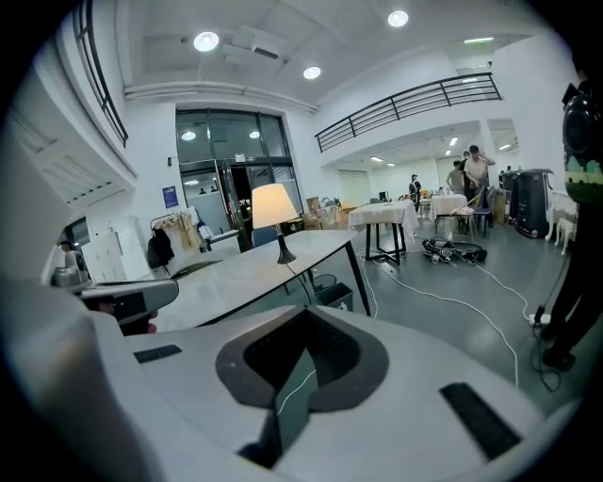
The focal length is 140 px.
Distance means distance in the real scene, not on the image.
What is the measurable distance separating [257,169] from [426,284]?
465.8cm

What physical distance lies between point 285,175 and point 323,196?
62.05 inches

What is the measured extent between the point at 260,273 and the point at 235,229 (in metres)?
3.376

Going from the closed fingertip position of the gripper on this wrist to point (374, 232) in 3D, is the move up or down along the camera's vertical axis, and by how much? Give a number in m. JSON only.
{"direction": "up", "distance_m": 0.155}

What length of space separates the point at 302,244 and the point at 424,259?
1694 mm

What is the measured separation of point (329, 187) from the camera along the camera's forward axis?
5.318 metres

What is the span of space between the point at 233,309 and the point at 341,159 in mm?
5407

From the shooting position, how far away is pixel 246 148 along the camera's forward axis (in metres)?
3.765

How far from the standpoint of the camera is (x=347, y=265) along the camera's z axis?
1968 mm

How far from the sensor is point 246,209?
12.678 ft

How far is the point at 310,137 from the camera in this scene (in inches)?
186.86

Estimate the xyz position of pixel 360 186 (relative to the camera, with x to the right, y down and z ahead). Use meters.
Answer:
(2.358, -2.172, 5.717)

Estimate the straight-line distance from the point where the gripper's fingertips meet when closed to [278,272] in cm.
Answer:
49.7

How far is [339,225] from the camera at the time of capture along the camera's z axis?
4.753 metres

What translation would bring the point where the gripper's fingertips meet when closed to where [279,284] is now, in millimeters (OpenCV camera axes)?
(-85, 115, 382)

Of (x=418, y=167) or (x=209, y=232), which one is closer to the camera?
(x=209, y=232)

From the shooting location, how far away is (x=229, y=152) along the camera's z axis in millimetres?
3440

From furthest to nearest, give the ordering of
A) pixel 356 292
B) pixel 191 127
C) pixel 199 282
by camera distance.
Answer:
1. pixel 191 127
2. pixel 356 292
3. pixel 199 282

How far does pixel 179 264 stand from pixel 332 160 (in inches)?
214.44

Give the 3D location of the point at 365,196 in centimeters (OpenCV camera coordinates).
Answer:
(257.4, -177.8, 577.2)

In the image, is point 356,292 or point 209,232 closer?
point 356,292

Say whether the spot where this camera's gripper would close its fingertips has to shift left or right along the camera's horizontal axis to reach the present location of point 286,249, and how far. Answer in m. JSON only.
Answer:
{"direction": "left", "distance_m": 0.082}

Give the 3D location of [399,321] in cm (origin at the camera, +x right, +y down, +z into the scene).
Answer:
(71.4, 64.2, 88.3)

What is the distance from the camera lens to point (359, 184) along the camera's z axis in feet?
18.765

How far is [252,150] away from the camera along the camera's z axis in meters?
3.884

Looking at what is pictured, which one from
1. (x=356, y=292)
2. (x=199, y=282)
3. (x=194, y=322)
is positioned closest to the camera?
(x=194, y=322)

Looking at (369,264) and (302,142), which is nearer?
(369,264)
